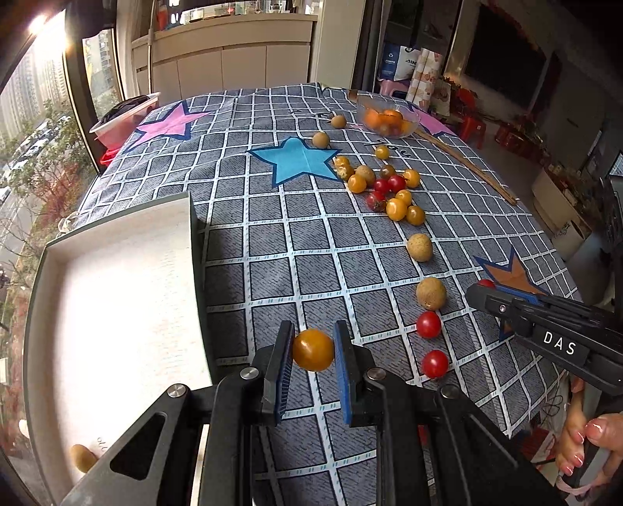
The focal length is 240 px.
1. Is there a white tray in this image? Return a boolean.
true
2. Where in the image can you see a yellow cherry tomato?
(313,349)
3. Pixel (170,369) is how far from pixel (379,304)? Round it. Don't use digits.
seventeen centimetres
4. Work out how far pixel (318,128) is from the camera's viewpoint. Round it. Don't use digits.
thirty-seven centimetres
